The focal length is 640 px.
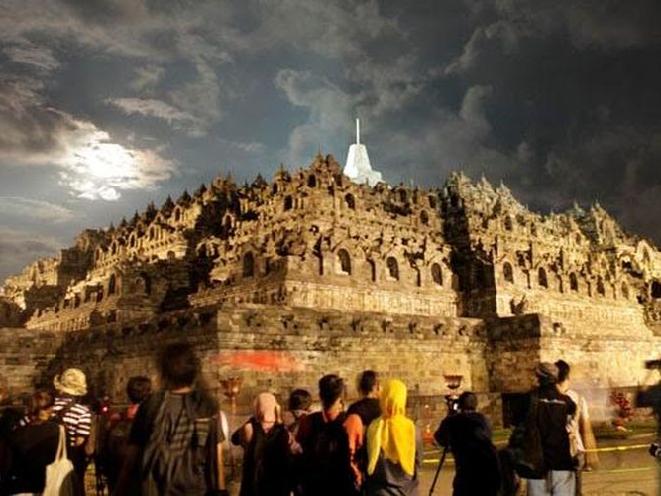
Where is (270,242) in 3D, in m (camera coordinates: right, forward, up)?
(-3.62, 38.25, 0.33)

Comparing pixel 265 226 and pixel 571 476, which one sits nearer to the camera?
pixel 571 476

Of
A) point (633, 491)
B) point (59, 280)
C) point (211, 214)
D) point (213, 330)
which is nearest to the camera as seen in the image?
point (633, 491)

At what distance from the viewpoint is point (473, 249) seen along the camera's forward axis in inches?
1846

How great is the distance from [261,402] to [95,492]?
8.15 meters

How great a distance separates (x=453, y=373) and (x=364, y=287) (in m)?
9.29

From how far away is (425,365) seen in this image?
27.3m

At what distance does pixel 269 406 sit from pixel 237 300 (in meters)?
28.2

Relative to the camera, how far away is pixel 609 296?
159 ft

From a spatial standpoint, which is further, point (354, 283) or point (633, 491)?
point (354, 283)

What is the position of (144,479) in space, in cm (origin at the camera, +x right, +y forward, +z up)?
(-160, 550, -198)

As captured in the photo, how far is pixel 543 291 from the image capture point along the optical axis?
142ft

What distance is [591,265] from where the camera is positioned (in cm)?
5327

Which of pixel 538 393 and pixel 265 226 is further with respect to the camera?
pixel 265 226

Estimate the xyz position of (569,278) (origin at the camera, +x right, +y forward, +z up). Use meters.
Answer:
(17.55, 46.43, -2.22)

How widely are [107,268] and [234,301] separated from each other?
24146mm

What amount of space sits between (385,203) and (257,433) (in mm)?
41877

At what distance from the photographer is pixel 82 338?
28.4 meters

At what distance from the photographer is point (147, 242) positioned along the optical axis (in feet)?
174

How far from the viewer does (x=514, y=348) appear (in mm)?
28848

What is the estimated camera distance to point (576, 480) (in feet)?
24.1

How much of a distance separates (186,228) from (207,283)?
11631mm

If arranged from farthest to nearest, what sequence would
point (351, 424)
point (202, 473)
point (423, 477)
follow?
1. point (423, 477)
2. point (351, 424)
3. point (202, 473)
